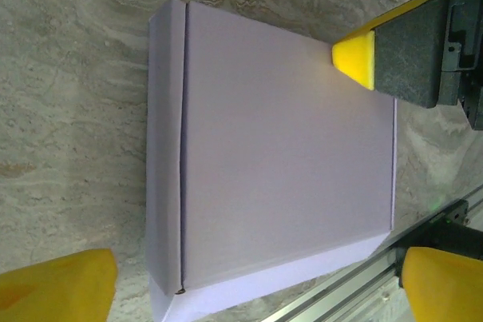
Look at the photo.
Q: Give the straight-line distance between the box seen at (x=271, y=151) and the tool tip. Give it in centimetres.
A: 9.8
